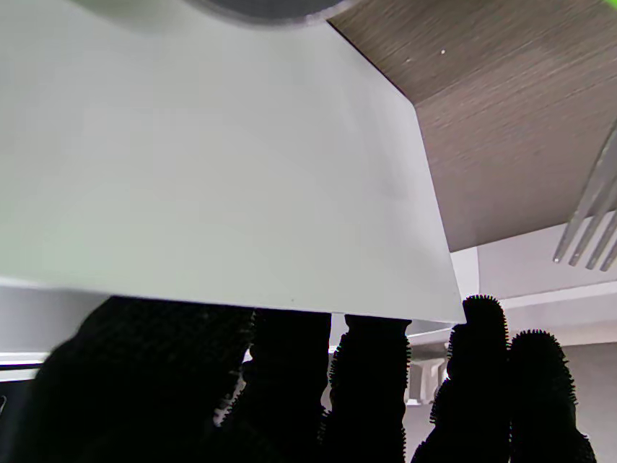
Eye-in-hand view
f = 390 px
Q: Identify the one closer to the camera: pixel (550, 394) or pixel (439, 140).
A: Pixel (550, 394)
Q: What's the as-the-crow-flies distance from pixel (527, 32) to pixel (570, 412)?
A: 122 mm
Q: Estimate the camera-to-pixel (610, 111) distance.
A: 171 mm
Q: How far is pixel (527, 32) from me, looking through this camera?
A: 131 mm
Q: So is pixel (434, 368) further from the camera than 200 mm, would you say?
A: Yes
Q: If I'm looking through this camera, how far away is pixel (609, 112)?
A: 172 mm
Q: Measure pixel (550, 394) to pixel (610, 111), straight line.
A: 144 mm
